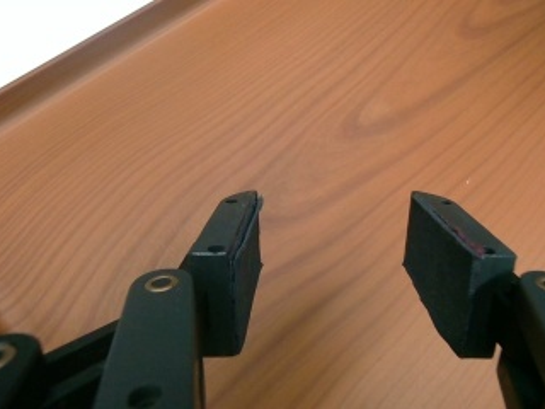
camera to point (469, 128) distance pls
0.180 metres.
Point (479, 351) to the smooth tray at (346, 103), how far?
0.140 metres.
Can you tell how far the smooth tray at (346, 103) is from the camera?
0.186 metres.
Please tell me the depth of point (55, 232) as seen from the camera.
0.161 metres.
